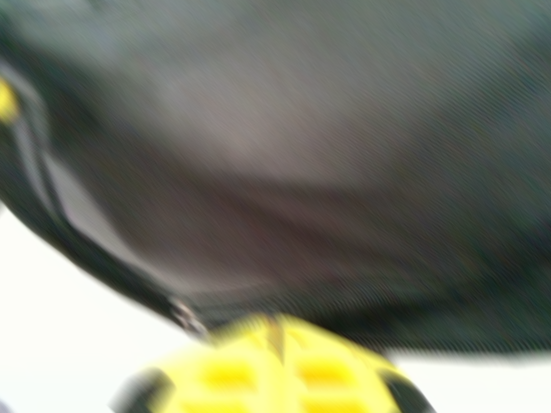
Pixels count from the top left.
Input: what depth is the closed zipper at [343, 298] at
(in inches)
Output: Around 5.2 in
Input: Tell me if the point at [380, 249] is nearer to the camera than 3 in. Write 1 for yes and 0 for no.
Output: 0
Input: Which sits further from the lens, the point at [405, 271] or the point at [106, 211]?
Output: The point at [106, 211]
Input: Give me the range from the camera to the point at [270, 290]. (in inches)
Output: Around 5.7 in
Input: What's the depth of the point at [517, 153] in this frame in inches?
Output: Around 5.1 in
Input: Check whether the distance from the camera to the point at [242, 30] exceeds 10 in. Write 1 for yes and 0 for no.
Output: 0
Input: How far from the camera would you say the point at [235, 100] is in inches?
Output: Around 6.3 in
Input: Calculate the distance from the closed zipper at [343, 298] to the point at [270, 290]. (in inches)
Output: Around 1.2 in
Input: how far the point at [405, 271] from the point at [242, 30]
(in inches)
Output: Around 5.2 in
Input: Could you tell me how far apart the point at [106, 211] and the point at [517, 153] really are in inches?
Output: Around 7.3 in
